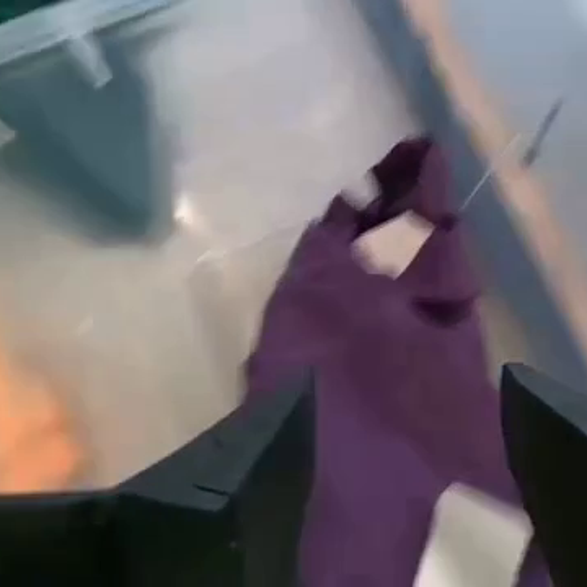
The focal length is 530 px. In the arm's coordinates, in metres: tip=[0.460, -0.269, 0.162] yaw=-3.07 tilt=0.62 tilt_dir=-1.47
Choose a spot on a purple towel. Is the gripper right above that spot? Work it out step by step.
Purple towel: pixel (370, 359)
Spot straight below the gripper: (396, 410)
Gap right in the picture ~ -0.010 m
Gap up in the picture ~ 0.020 m
Picture right, in the arm's axes = (cos(yaw), sin(yaw)) = (cos(-3.07), sin(-3.07)) = (-0.997, -0.072)
Picture up, in the arm's axes = (-sin(yaw), cos(yaw)) = (0.072, -0.997)
Move = gap right * picture right + gap up * picture up = -0.010 * (-0.997, -0.072) + 0.020 * (0.072, -0.997) = (0.011, -0.019) m
Target = tip + move = (0.460, -0.269) + (0.011, -0.019) = (0.471, -0.288) m
Length of the move = sqrt(0.011**2 + (-0.019)**2) = 0.022 m
Lined up (within 0.02 m)? 0.022 >= 0.02, so no
